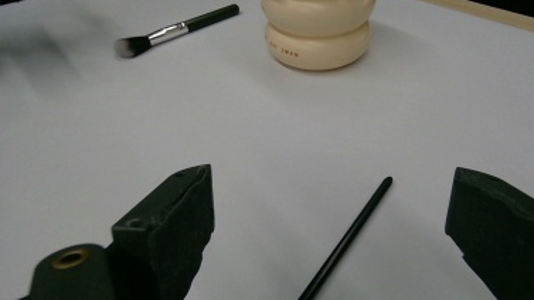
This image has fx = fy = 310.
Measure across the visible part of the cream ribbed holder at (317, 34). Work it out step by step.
True span ≈ 9.3 cm
Opposite edges: (267, 29), (368, 29)
Span in the image = 368 - 267 = 101 px
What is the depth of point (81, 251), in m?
0.062
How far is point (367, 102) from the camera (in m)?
0.253
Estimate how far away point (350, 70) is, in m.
0.288
